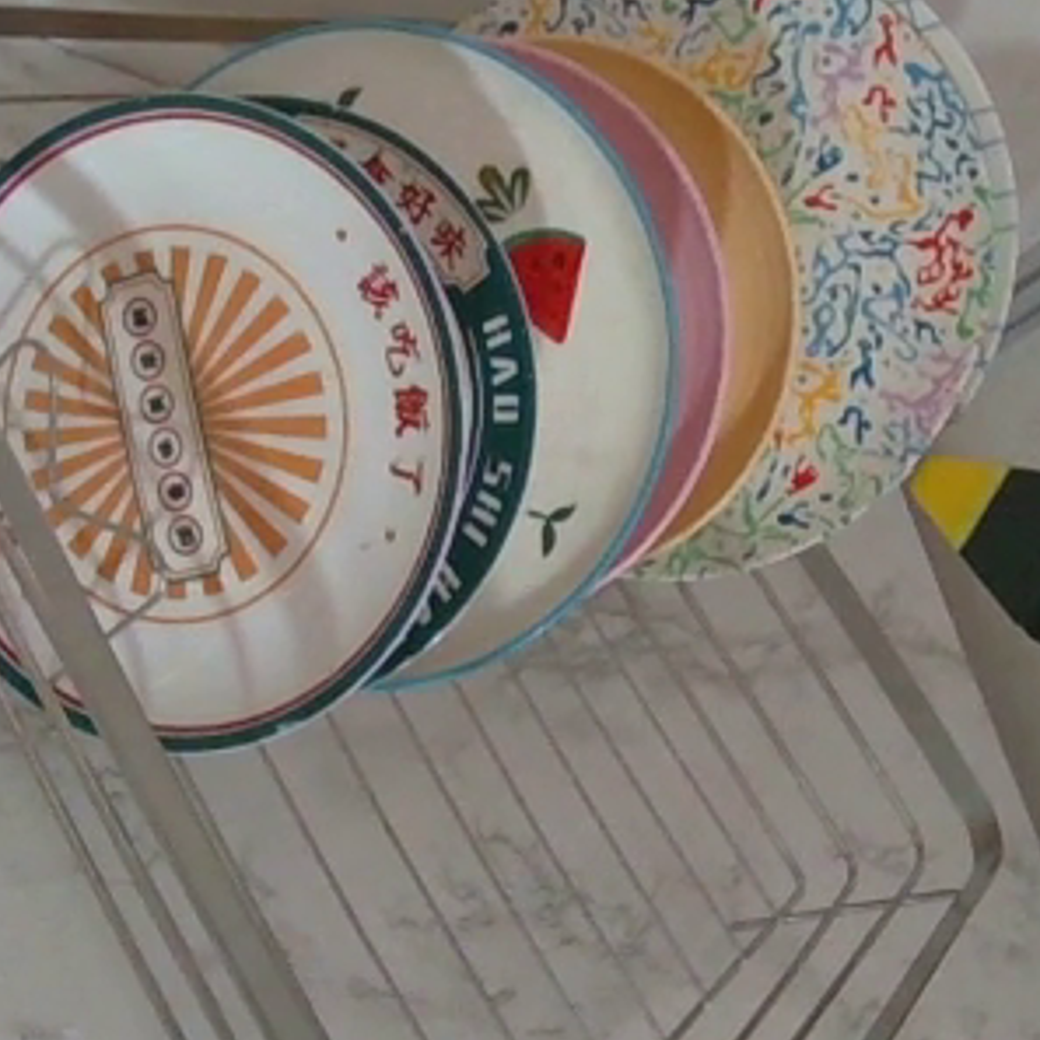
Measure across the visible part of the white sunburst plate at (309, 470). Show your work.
True size ≈ 17.3 cm
Edge pixels: (98, 111), (375, 665)
Apparent size = √((375 - 98)² + (665 - 111)²) = 619 px
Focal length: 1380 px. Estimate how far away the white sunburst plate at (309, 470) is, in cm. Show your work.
Depth = focal length × true size / apparent size = 1380 × 17.3 / 619 = 38.6 cm
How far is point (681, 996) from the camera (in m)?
0.528
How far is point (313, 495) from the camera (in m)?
0.375
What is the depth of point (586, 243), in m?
0.409
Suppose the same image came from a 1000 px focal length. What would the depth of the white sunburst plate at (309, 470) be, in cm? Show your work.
Depth = focal length × true size / apparent size = 1000 × 17.3 / 619 = 27.9 cm
